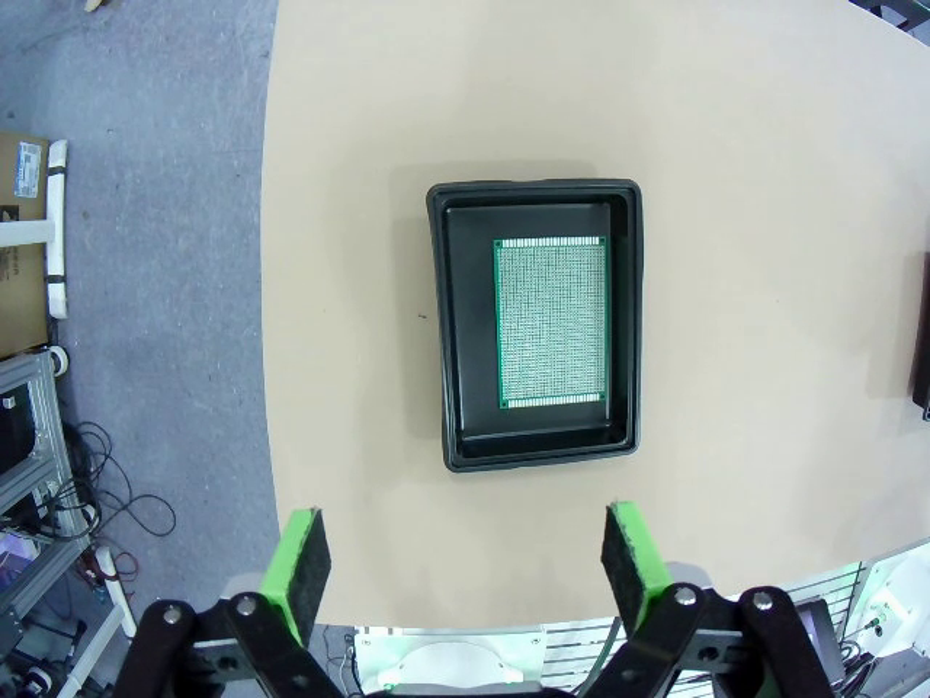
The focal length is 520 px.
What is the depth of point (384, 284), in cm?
34.7
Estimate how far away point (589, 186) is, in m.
0.31
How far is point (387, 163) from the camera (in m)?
0.33
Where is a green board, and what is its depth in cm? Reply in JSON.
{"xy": [550, 279], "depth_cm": 35.2}
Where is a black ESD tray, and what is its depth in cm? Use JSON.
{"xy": [472, 214], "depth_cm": 33.7}
